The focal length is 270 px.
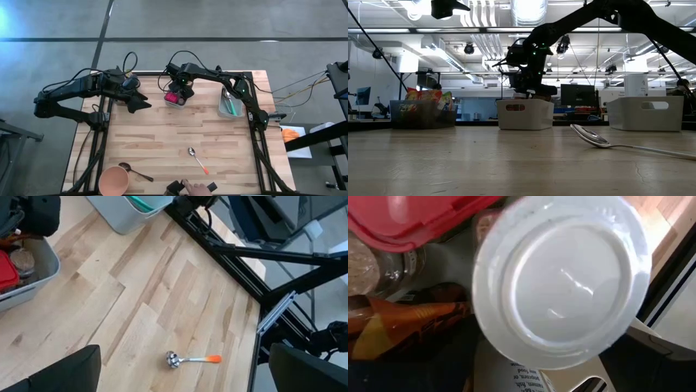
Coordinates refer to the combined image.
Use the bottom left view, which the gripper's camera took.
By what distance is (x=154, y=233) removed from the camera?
0.63 metres

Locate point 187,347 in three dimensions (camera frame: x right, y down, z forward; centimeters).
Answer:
(2.6, 11.0, 54.8)

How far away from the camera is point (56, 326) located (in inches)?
15.61

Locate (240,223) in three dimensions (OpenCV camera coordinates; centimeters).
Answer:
(45.3, -47.6, 185.8)

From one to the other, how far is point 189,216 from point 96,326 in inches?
16.36

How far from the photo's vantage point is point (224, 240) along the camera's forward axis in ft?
2.66

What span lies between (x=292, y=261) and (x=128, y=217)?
42.7cm

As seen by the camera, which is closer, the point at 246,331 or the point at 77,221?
the point at 77,221

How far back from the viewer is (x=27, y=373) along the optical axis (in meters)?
0.34

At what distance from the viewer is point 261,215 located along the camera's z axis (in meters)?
1.76

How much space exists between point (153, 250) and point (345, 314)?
12.664ft

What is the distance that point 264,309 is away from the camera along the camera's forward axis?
2.615 feet

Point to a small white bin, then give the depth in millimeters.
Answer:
[4, 298], 311 millimeters

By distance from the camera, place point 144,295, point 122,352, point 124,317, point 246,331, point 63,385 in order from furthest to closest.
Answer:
1. point 246,331
2. point 144,295
3. point 124,317
4. point 122,352
5. point 63,385

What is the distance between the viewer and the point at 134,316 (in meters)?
0.50

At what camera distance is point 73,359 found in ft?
0.29

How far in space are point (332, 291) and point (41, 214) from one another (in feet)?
13.64

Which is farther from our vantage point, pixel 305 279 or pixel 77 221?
pixel 305 279
